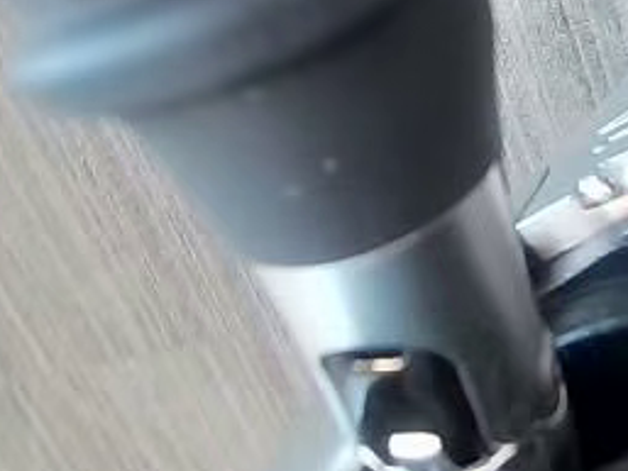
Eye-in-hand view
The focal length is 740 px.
The camera depth at the surface at 401,279 is 70 millimeters.
Looking through the camera, the surface at 445,157 is about 68 millimeters away.
From the viewpoint of this photo, the surface at 558,428 is 79 millimeters away.
